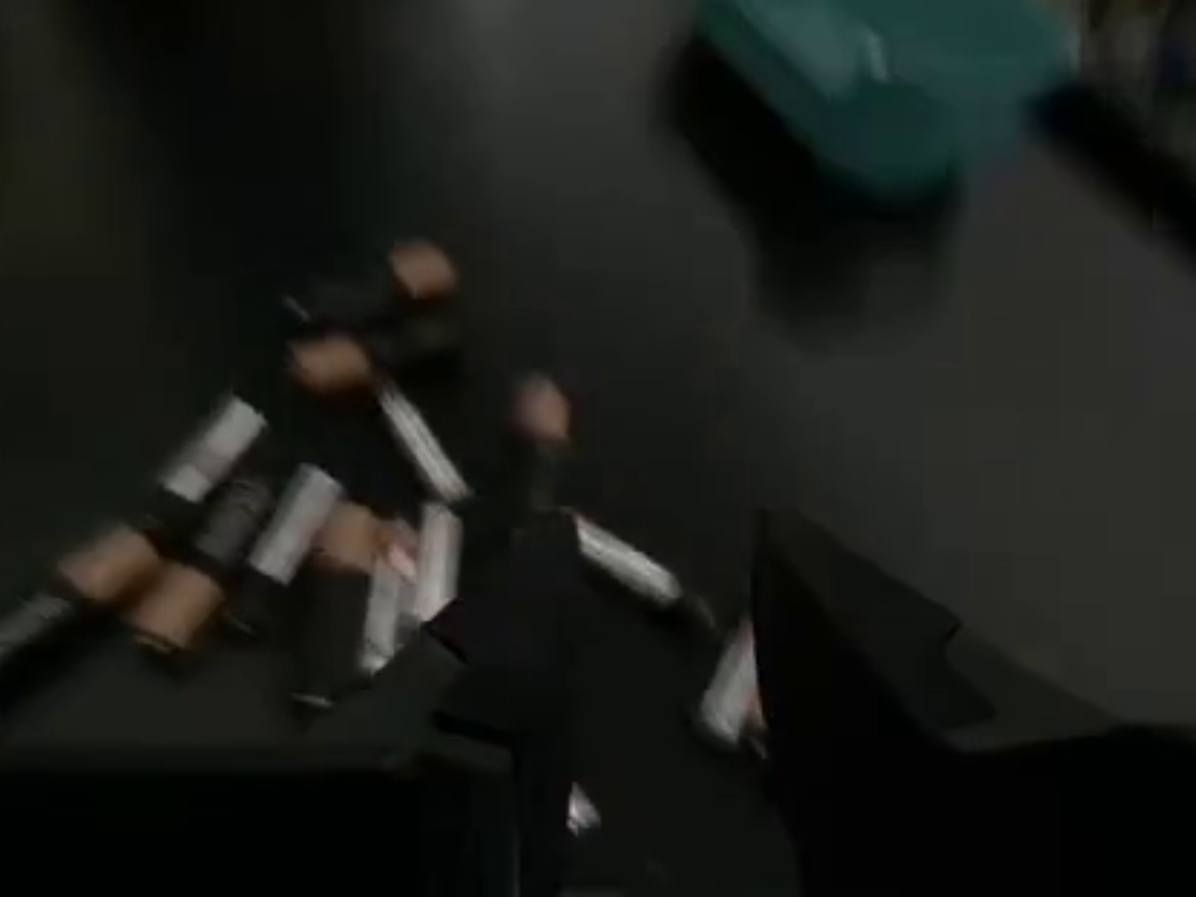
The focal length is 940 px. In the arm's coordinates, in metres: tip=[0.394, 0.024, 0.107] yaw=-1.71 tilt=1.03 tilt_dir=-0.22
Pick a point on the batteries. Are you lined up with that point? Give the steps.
Batteries: pixel (297, 510)
Where the gripper would land if it went straight down: (533, 812)
Offset right in the picture ≈ -0.061 m
Offset up in the picture ≈ 0.065 m
Picture right, in the arm's axes = (cos(yaw), sin(yaw)) = (cos(-1.71), sin(-1.71)) = (-0.139, -0.990)
Picture up, in the arm's axes = (-sin(yaw), cos(yaw)) = (0.990, -0.139)
Move = offset right × picture right + offset up × picture up = -0.061 × (-0.139, -0.990) + 0.065 × (0.990, -0.139) = (0.073, 0.051) m
Goal = tip + move = (0.394, 0.024) + (0.073, 0.051) = (0.467, 0.075) m
Length of the move = √(0.073² + 0.051²) = 0.089 m
Lined up (within 0.02 m)? 0.089 ≥ 0.02, so no
